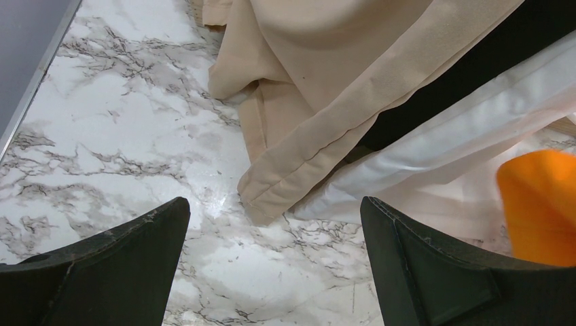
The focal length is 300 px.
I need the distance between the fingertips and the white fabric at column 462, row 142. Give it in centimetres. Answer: roughly 10.7 centimeters
